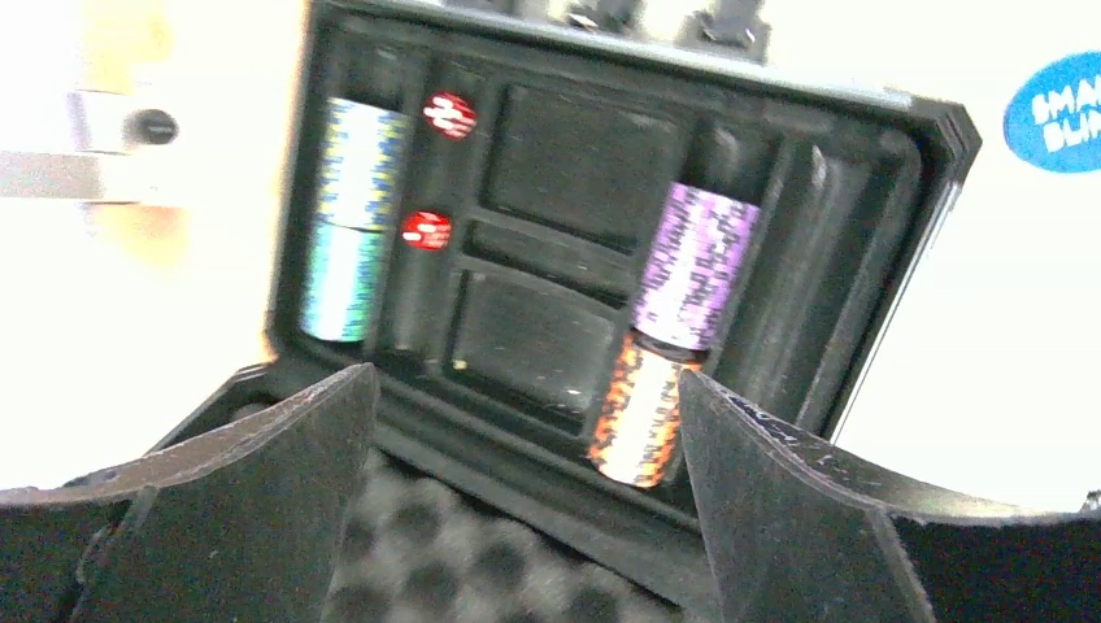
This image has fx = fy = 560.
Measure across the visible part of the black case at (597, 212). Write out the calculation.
Physical span ~ 22.9 cm
Edge pixels: (503, 511), (651, 44)
Apparent span = sqrt((651 - 503)**2 + (511 - 44)**2) = 490 px
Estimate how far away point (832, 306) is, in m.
0.247
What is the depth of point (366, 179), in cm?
31.1
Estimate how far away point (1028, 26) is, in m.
0.222
